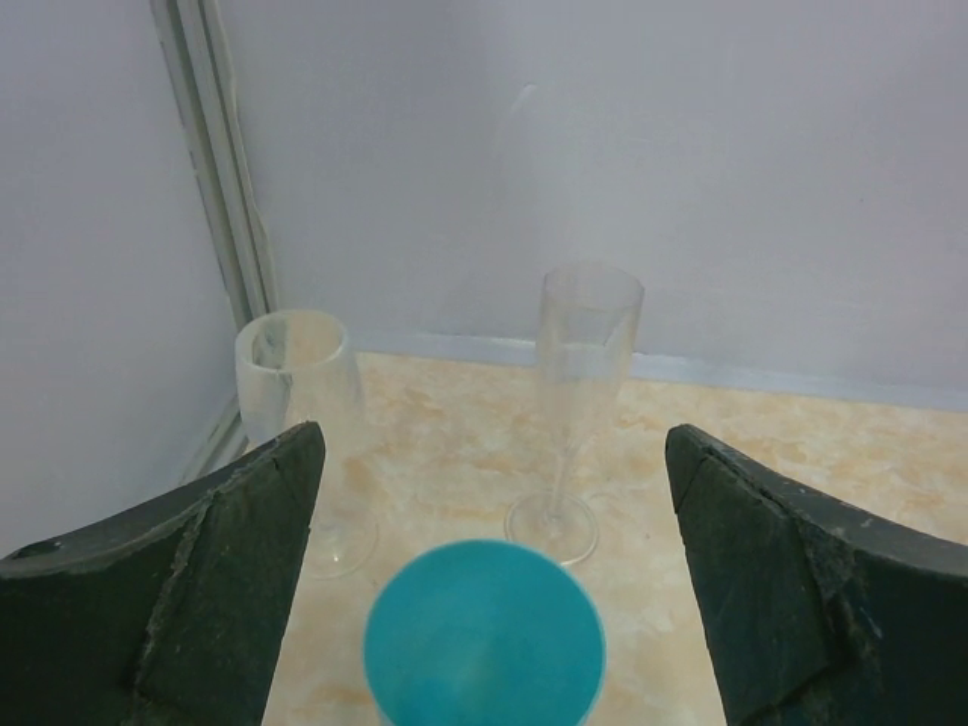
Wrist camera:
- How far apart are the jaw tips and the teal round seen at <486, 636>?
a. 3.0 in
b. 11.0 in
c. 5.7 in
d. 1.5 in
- c. 5.7 in
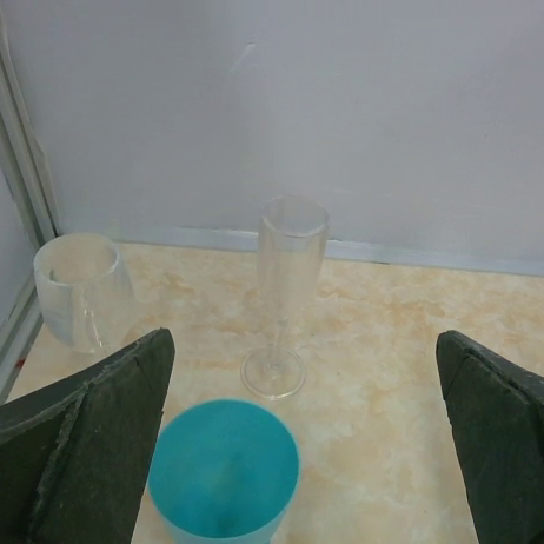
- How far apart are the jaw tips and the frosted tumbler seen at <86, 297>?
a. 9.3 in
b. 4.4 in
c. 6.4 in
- a. 9.3 in
